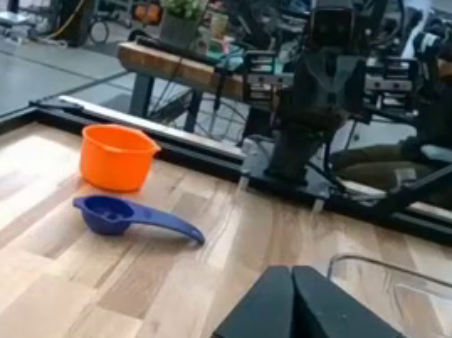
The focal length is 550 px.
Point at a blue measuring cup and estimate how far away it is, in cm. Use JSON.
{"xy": [113, 212], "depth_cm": 54.1}
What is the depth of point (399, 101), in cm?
58.9
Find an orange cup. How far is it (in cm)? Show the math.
Position in the image: (120, 150)
Endpoints: (80, 154), (152, 161)
Apparent size = √((152 - 80)² + (161 - 154)²) = 72 px
True size ≈ 8.1 cm
Distance = focal length · true size / apparent size = 550 · 8.1 / 72 = 61.9 cm
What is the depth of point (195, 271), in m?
0.508
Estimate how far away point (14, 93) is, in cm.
376.3
